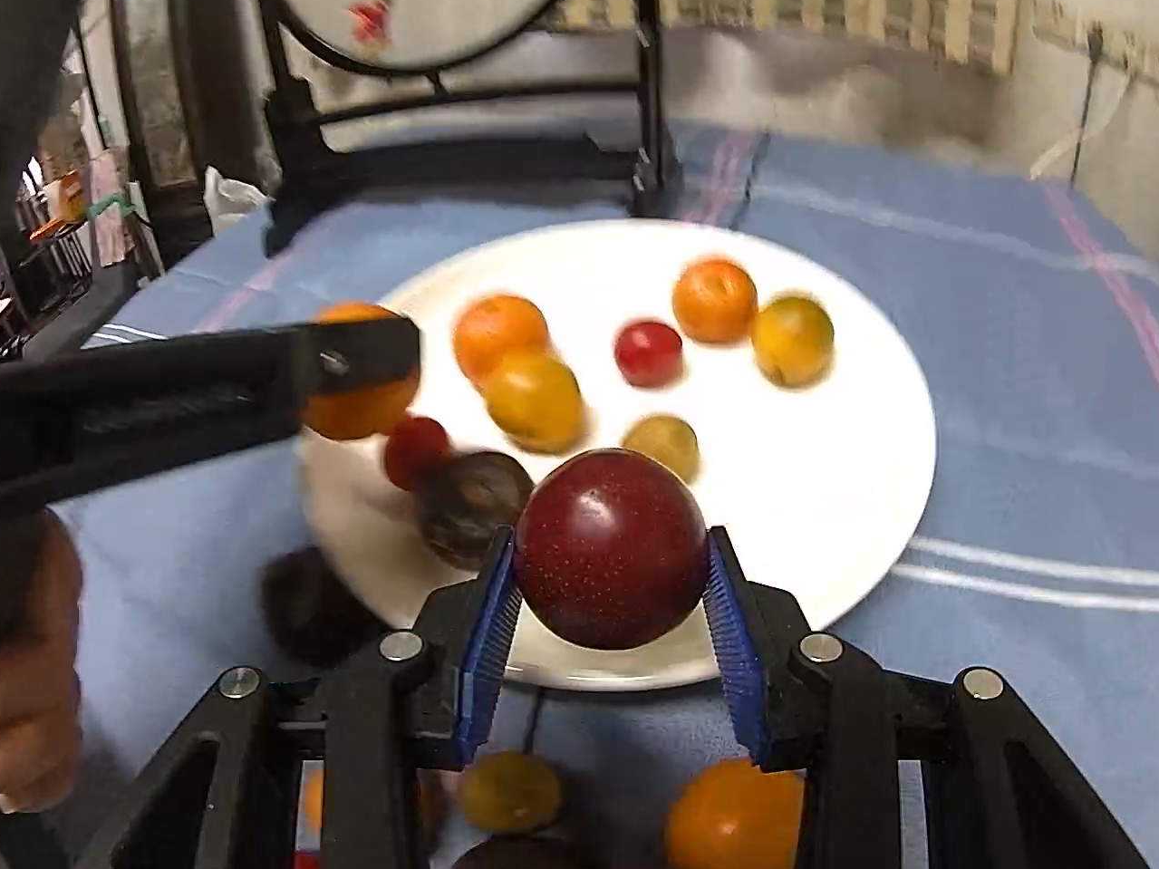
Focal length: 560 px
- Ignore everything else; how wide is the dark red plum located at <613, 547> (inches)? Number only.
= 1.5
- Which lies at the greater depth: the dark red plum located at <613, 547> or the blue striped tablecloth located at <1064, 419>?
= blue striped tablecloth
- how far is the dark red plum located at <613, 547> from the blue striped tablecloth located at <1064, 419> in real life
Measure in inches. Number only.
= 10.4
